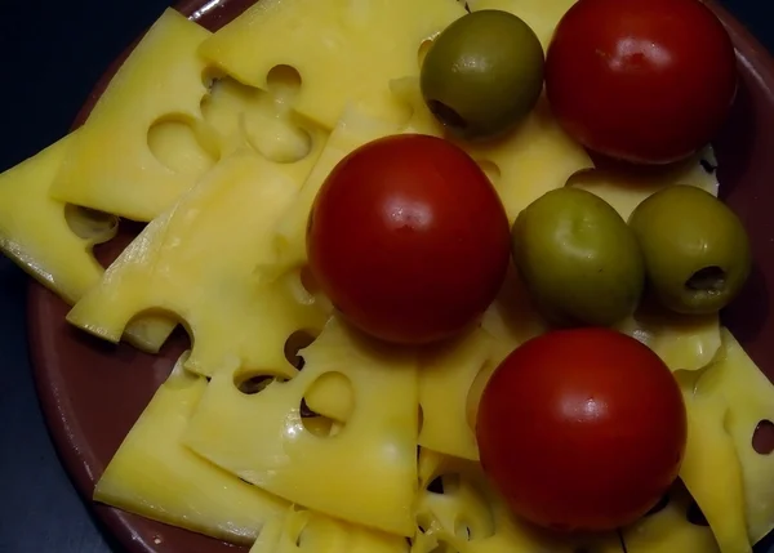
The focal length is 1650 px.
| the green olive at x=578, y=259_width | 1.7 centimetres |
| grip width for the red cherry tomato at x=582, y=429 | 3.0 centimetres |
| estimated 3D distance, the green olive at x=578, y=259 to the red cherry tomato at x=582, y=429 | 2.6 centimetres |
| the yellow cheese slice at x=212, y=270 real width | 4.3 centimetres |
